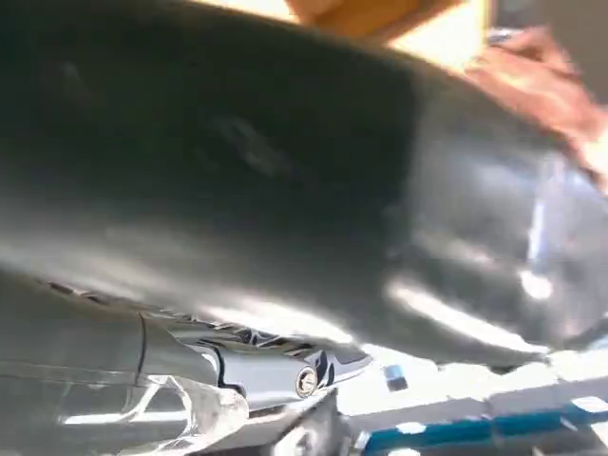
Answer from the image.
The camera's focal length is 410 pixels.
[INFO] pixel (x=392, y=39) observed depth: 35.4 cm
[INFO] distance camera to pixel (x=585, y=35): 38.5 cm
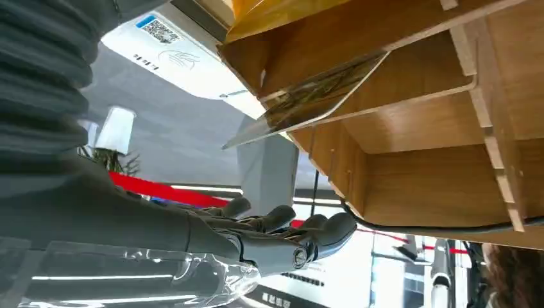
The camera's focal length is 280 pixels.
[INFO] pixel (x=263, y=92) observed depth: 15.4 cm
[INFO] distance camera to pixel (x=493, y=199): 16.3 cm
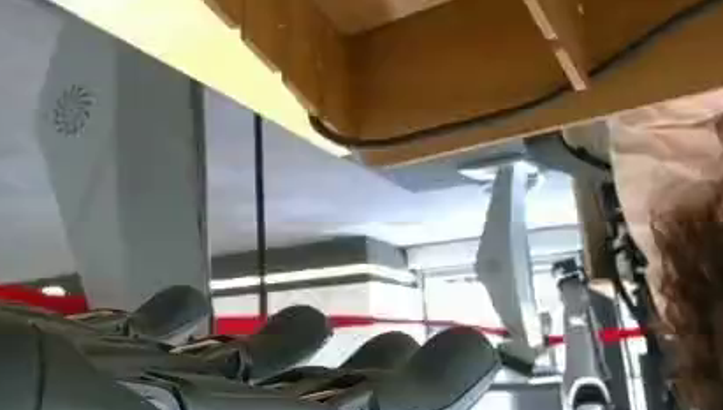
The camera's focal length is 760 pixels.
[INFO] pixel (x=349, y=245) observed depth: 555.2 cm
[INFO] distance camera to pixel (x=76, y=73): 127.2 cm
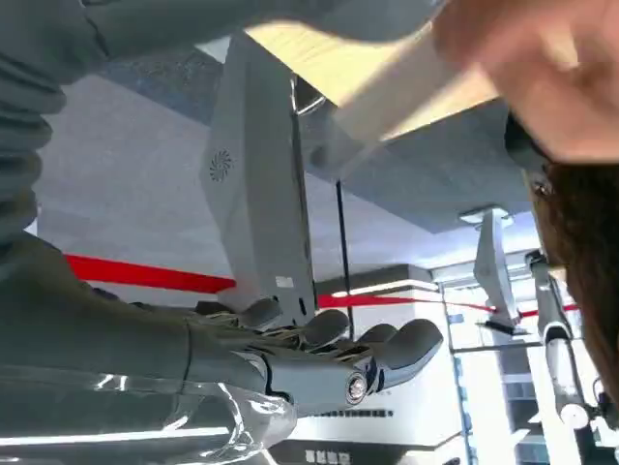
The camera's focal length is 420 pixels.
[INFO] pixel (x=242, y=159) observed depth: 114.0 cm
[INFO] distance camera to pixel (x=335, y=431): 510.9 cm
